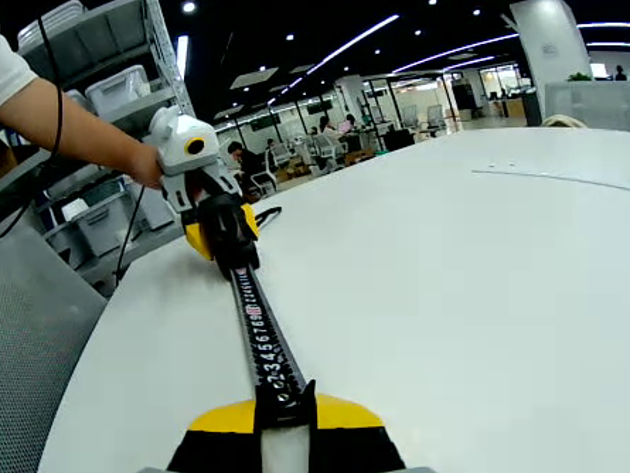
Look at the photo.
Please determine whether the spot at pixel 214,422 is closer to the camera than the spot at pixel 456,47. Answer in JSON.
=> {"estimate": true}
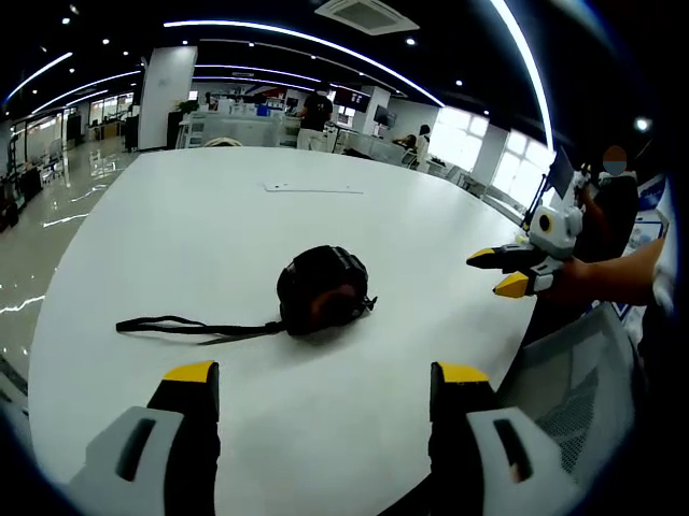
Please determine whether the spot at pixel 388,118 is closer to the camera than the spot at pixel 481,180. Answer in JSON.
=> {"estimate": true}
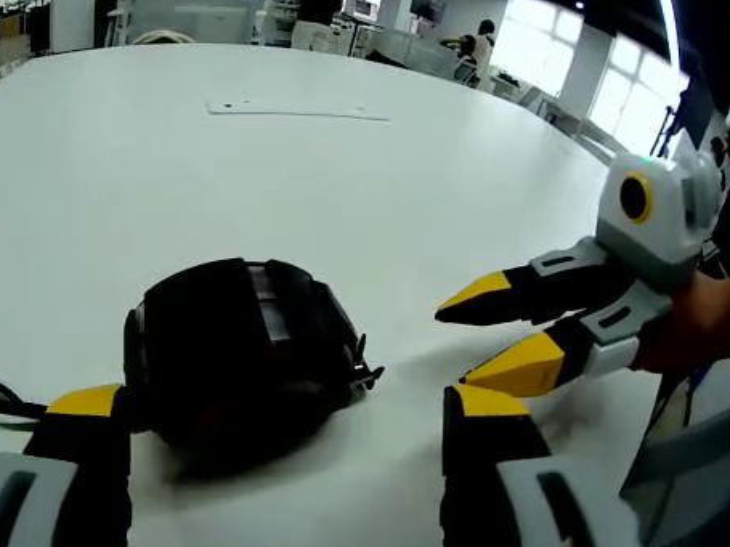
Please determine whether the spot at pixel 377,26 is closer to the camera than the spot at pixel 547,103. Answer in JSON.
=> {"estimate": true}
